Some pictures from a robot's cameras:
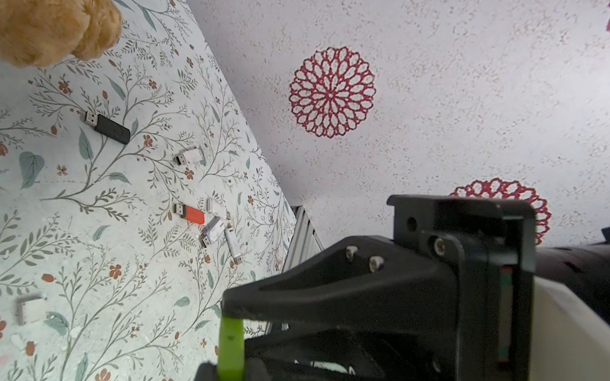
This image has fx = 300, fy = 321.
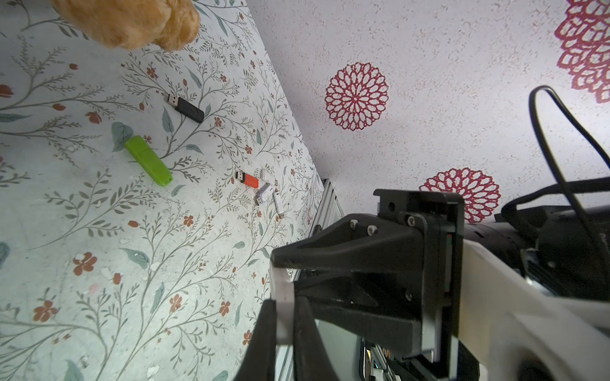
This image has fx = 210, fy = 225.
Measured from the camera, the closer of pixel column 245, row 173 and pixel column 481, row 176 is pixel column 245, row 173.
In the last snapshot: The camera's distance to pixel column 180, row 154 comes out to 11.6 inches.
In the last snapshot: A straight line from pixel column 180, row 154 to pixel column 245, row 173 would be 4.9 inches long.
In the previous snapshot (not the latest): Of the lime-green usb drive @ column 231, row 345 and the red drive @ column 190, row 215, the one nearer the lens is the lime-green usb drive.
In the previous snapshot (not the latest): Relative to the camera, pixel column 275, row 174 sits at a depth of 31.3 inches.
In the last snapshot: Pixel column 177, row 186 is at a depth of 11.1 inches.
